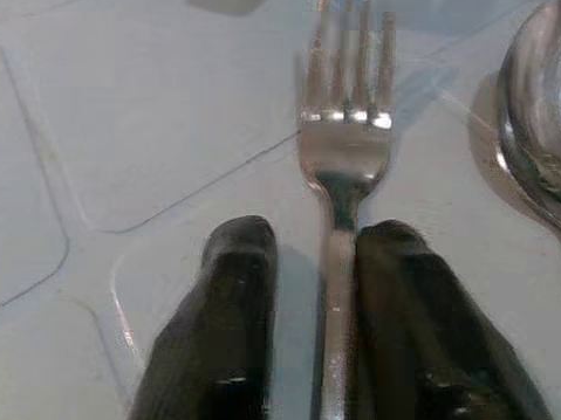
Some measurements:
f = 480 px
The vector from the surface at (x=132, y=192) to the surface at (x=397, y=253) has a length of 0.066 m.
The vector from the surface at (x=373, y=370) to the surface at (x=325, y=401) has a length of 0.011 m.
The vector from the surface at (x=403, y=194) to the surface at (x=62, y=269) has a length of 0.081 m.
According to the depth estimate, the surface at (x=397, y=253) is 0.088 m from the camera.
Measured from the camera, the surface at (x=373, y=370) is 0.088 m away.
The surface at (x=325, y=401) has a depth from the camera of 0.088 m.
